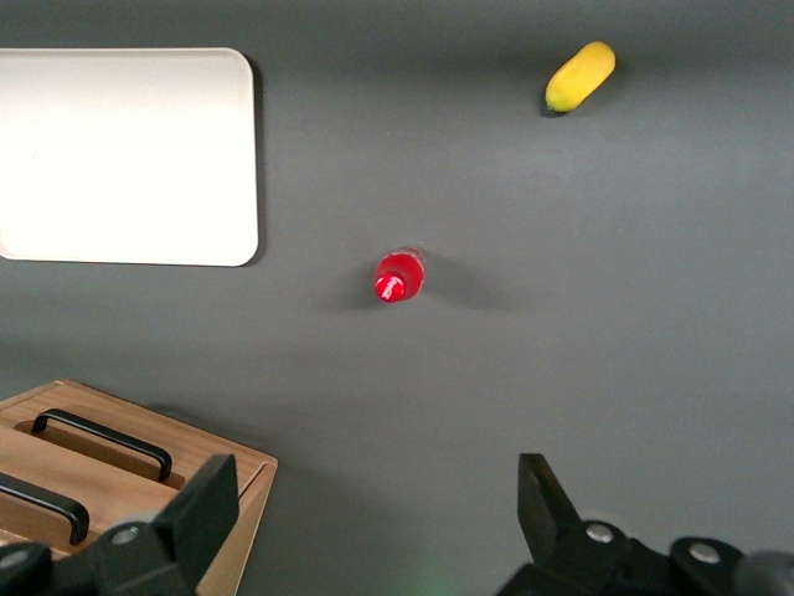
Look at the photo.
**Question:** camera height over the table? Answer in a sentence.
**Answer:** It's 60.9 centimetres up.

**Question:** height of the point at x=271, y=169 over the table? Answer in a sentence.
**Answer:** Its height is 0.0 centimetres.

